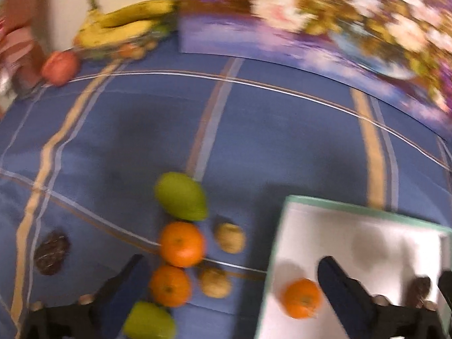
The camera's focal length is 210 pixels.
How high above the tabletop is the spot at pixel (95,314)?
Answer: about 0.12 metres
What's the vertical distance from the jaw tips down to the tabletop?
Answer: about 0.05 metres
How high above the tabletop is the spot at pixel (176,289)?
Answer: about 0.02 metres
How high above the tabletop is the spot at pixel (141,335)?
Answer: about 0.03 metres
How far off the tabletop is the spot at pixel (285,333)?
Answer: about 0.00 metres
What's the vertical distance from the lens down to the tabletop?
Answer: about 0.18 metres
